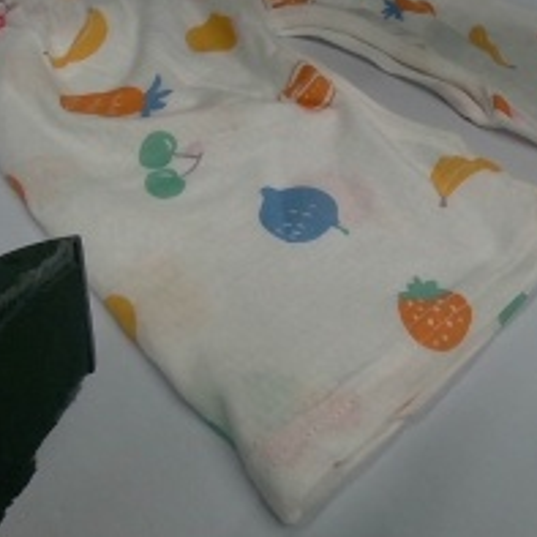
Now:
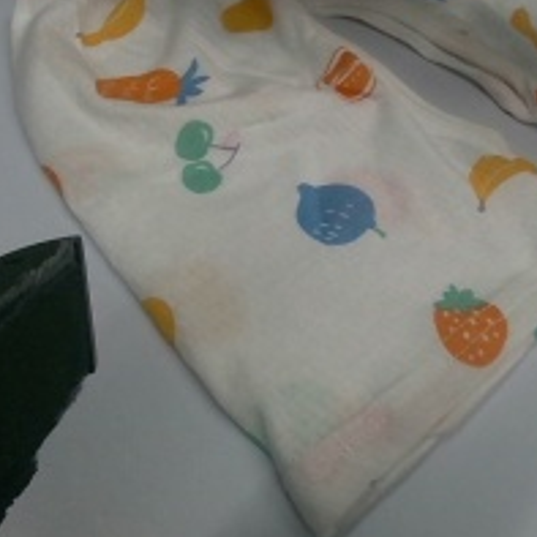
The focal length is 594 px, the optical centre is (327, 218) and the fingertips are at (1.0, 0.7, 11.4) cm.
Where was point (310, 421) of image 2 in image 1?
[273, 408]
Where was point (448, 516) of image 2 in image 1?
[417, 497]
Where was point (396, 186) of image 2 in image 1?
[358, 187]
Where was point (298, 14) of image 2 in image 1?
[260, 34]
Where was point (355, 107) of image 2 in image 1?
[316, 116]
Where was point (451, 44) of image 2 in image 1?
[409, 58]
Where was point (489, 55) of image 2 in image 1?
[447, 67]
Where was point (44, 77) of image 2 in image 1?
[9, 94]
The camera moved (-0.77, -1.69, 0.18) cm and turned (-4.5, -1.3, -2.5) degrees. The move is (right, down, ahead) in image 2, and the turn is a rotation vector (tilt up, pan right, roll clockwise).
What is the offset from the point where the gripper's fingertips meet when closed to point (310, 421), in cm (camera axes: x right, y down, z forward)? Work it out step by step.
Match in image 1: (273, 408)
Lens distortion: small
With the camera's turn undone = (273, 408) rotated by (4.5, 1.3, 2.5) degrees = (281, 355)
Parallax in y = 355 - 421 = -66 px
Pixels from centre = 355 - 218 = 137 px
Depth = (focal length · move down - pixels from centre · move ahead) / parallax = (594 · (-1.69) - 137 · 0.18) / (-66) = (-1003.86 - 24.66) / (-66) = -1028.52 / (-66) = 15.6 cm
Right of the camera = (x - centre x) · depth / focal length = (310 - 327) · 15.6 / 594 = -0.4 cm
Down from the camera = (y - centre y) · depth / focal length = (421 - 218) · 15.6 / 594 = 5.3 cm
Offset = (right, down, depth) - fingertips = (-0.4, 5.3, 15.6) - (1.0, 0.7, 11.4) = (-1.4, 4.6, 4.2) cm
Is that point where the fingertips would close? no
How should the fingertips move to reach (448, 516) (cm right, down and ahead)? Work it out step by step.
Match in image 1: (417, 497)
Lens distortion: small
With the camera's turn undone = (417, 497) rotated by (4.5, 1.3, 2.5) degrees = (417, 447)
Parallax in y = 447 - 516 = -69 px
Pixels from centre = 447 - 218 = 229 px
Depth = (focal length · move down - pixels from centre · move ahead) / parallax = (594 · (-1.69) - 229 · 0.18) / (-69) = (-1003.86 - 41.22) / (-69) = -1045.08 / (-69) = 15.1 cm
Right of the camera = (x - centre x) · depth / focal length = (448 - 327) · 15.1 / 594 = 3.1 cm
Down from the camera = (y - centre y) · depth / focal length = (516 - 218) · 15.1 / 594 = 7.6 cm
Offset = (right, down, depth) - fingertips = (3.1, 7.6, 15.1) - (1.0, 0.7, 11.4) = (2.1, 6.9, 3.7) cm
Is that point where the fingertips would close? no
